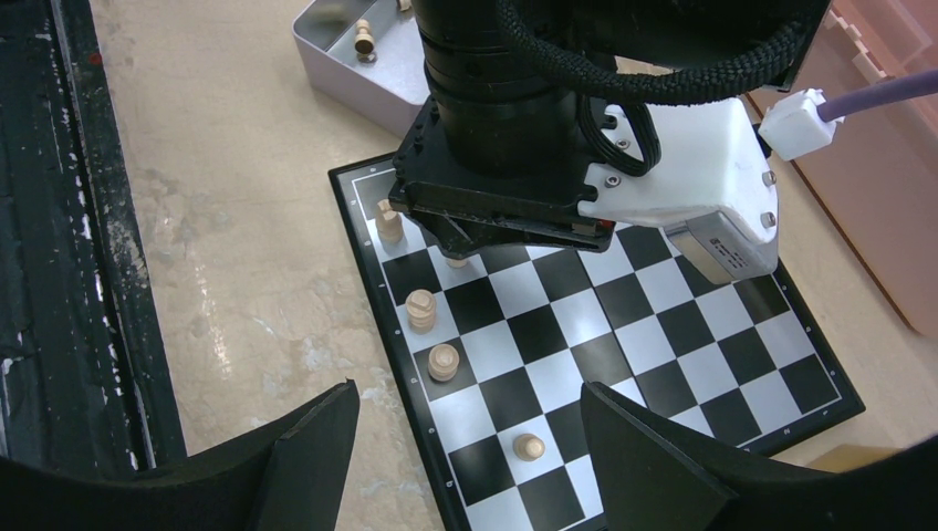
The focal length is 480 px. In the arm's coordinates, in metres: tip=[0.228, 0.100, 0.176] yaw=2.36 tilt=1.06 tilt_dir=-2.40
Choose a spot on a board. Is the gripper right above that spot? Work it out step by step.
Board: at (561, 318)
Spot straight below the gripper: (447, 410)
Error right in the image ≈ 0.073 m
Error up in the image ≈ 0.058 m
Image right, in the arm's axes = (cos(yaw), sin(yaw)) = (cos(2.36), sin(2.36)) = (-0.710, 0.704)
Image up, in the arm's axes = (-sin(yaw), cos(yaw)) = (-0.704, -0.710)
Move = error right × image right + error up × image up = 0.073 × (-0.710, 0.704) + 0.058 × (-0.704, -0.710) = (-0.093, 0.010) m
Goal = tip + move = (0.228, 0.100) + (-0.093, 0.010) = (0.135, 0.110) m
Length of the move = √((-0.093)² + 0.010²) = 0.094 m
Lined up (within 0.02 m)? 0.094 ≥ 0.02, so no
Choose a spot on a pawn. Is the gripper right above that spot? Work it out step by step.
Pawn: at (388, 224)
Spot straight below the gripper: (447, 410)
Error right in the image ≈ -0.039 m
Error up in the image ≈ 0.112 m
Image right, in the arm's axes = (cos(yaw), sin(yaw)) = (cos(2.36), sin(2.36)) = (-0.710, 0.704)
Image up, in the arm's axes = (-sin(yaw), cos(yaw)) = (-0.704, -0.710)
Move = error right × image right + error up × image up = -0.039 × (-0.710, 0.704) + 0.112 × (-0.704, -0.710) = (-0.051, -0.107) m
Goal = tip + move = (0.228, 0.100) + (-0.051, -0.107) = (0.177, -0.007) m
Length of the move = √((-0.051)² + (-0.107)²) = 0.119 m
Lined up (within 0.02 m)? 0.119 ≥ 0.02, so no
